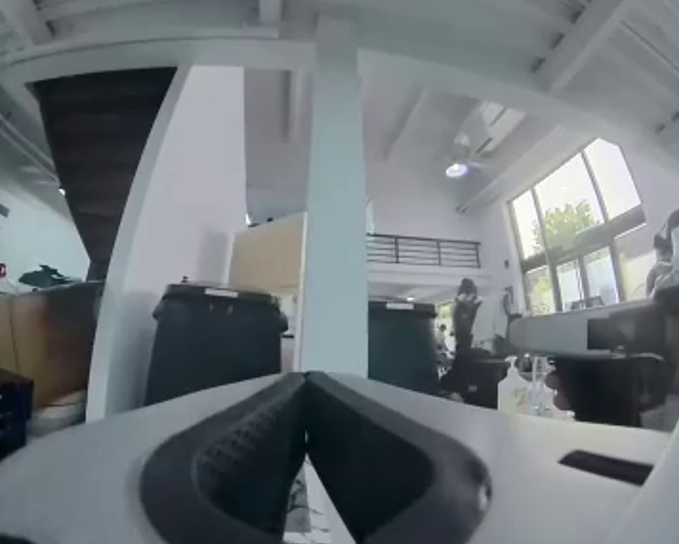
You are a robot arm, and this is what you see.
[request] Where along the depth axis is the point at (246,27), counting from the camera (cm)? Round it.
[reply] about 120 centimeters
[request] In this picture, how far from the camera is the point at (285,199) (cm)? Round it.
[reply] about 603 centimeters
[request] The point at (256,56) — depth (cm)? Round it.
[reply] about 137 centimeters
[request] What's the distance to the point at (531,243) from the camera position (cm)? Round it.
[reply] about 655 centimeters
